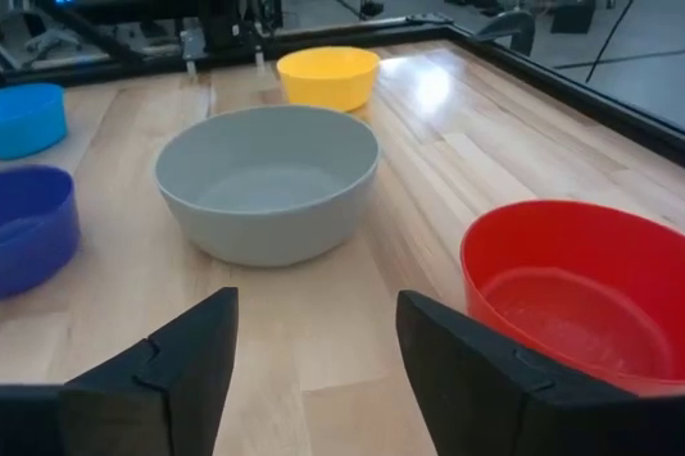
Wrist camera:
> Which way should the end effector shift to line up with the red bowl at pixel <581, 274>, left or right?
Right.
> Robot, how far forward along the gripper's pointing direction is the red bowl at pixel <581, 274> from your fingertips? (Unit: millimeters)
Roughly 127 millimeters.
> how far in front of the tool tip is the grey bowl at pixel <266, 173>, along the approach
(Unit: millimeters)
Roughly 276 millimeters.
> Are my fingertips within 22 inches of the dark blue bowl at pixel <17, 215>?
Yes.
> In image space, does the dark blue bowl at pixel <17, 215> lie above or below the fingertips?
Above.
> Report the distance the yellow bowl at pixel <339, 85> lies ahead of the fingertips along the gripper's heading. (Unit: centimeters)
Roughly 38 centimeters.
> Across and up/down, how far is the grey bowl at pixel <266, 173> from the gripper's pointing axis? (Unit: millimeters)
Left 30 millimeters / down 26 millimeters.
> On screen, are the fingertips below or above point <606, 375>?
Above.
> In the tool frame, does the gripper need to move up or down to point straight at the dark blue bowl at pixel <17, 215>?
Down.
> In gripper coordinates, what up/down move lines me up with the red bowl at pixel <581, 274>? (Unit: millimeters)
Down 55 millimeters.
